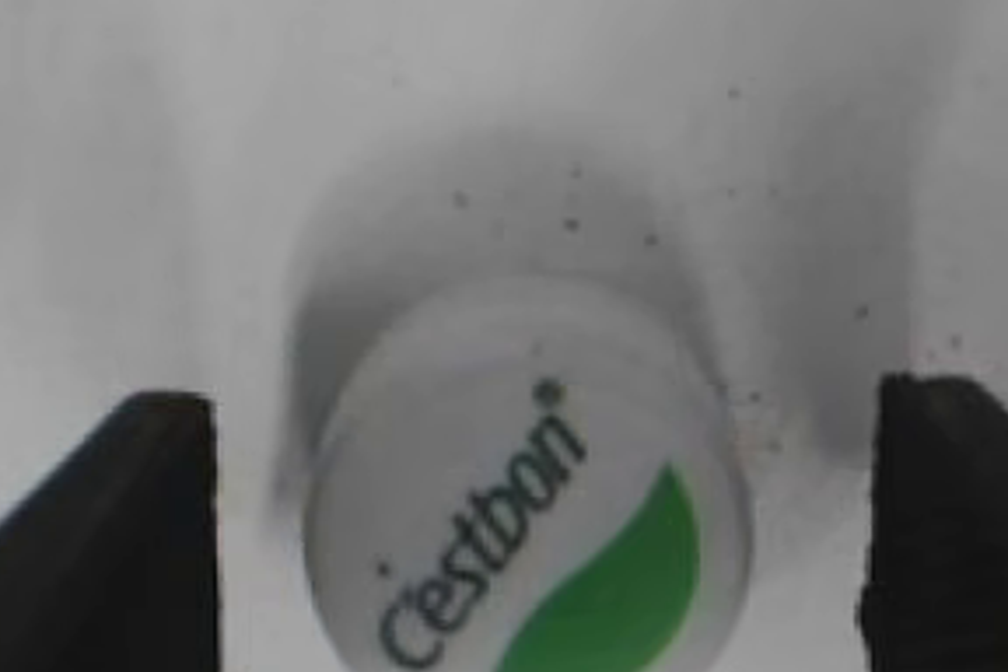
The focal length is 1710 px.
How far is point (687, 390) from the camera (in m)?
0.113
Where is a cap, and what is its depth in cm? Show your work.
Position in the image: (533, 558)
Edges: (306, 509), (750, 509)
Apparent size = 750 - 306 = 444 px
Real size ≈ 2.9 cm
Distance from the camera = focal length × real size / apparent size = 1710 × 2.9 / 444 = 11.2 cm
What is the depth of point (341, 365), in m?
0.120
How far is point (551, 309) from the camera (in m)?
0.113
